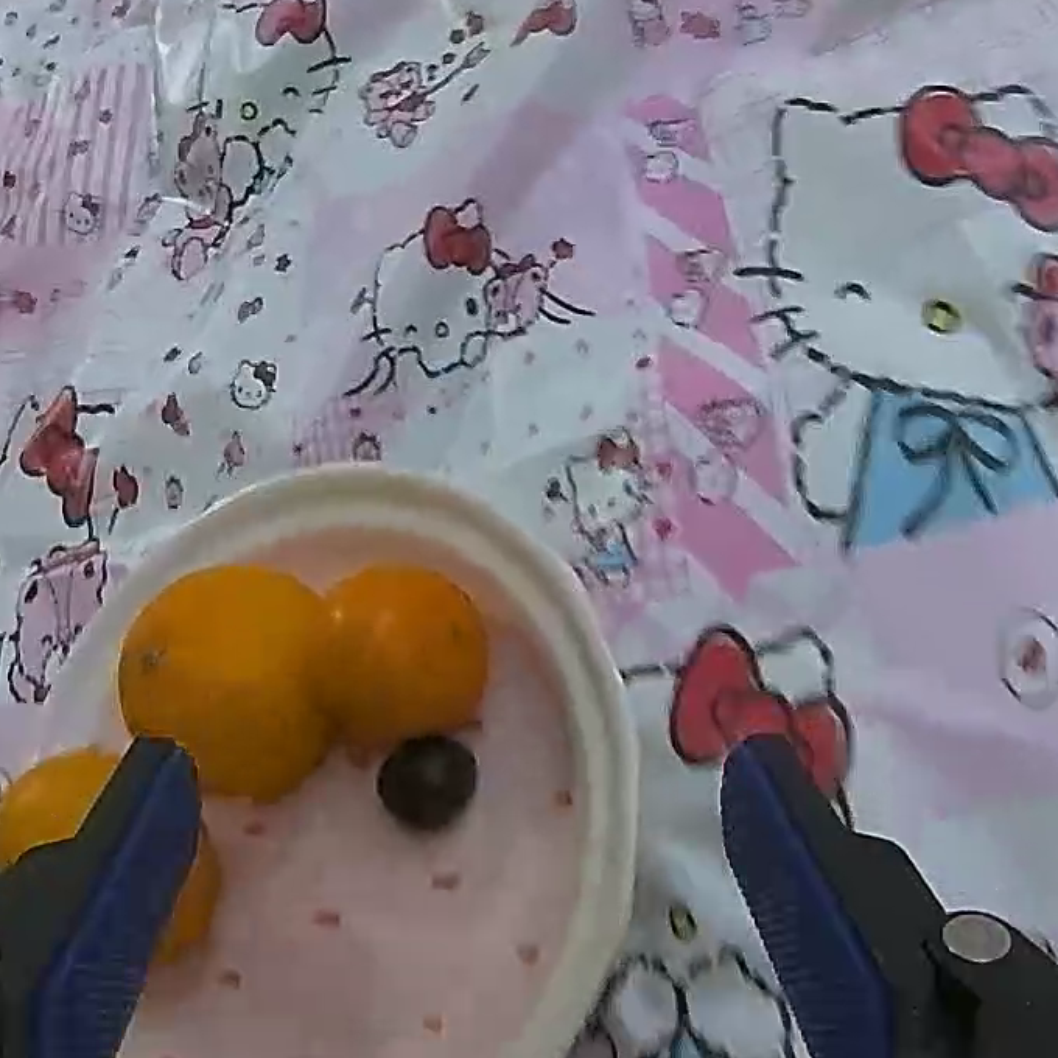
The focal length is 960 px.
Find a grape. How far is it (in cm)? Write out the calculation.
Location: (425, 778)
Edge pixels: (375, 784), (478, 784)
Size in the image = 478 - 375 = 103 px
True size ≈ 2.5 cm
Distance from the camera = focal length * true size / size in the image = 960 * 2.5 / 103 = 23.3 cm
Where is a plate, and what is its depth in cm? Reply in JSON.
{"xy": [607, 795], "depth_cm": 19.2}
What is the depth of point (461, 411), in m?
0.269
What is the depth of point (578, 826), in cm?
20.1
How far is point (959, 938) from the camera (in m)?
0.073
